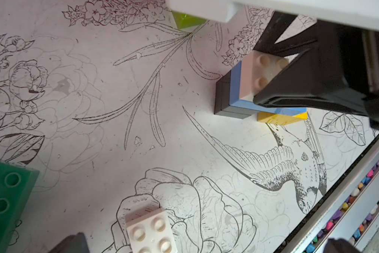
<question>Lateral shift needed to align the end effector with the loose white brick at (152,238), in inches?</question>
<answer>It's 1.7in left.</answer>
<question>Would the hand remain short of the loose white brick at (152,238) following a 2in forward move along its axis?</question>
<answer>Yes.</answer>
